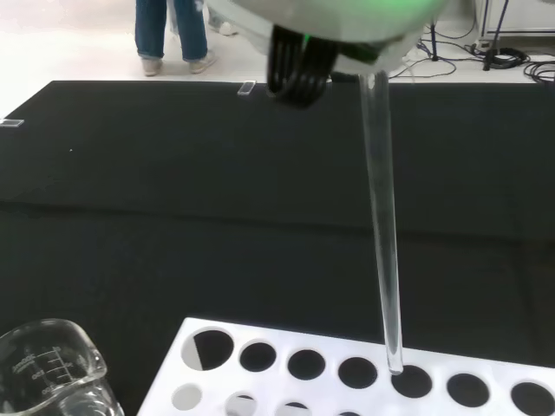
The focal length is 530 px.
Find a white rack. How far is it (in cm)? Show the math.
Position in the image: (347, 373)
Edges: (161, 367), (535, 367)
Apparent span = 535 - 161 = 374 px
True span ≈ 20.8 cm
Distance = focal length × true span / apparent span = 530 × 20.8 / 374 = 29.5 cm
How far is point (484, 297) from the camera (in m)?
0.444
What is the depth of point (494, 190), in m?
0.558
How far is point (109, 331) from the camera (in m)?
0.451
